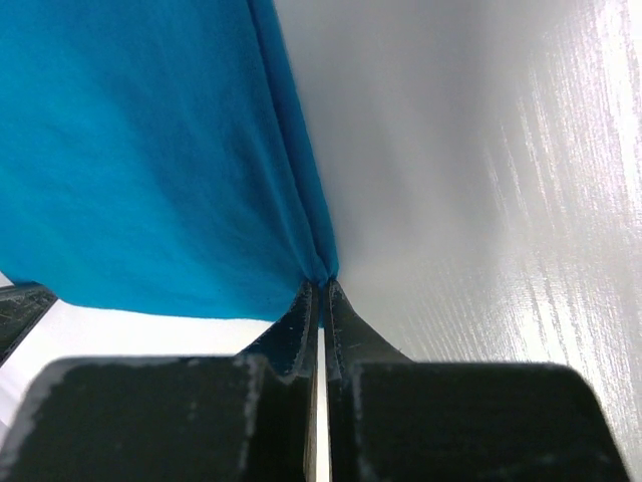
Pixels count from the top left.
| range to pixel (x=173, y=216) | 6.4 inches |
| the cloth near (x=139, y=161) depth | 6.0 inches |
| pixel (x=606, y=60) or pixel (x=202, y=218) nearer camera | Pixel (x=606, y=60) |
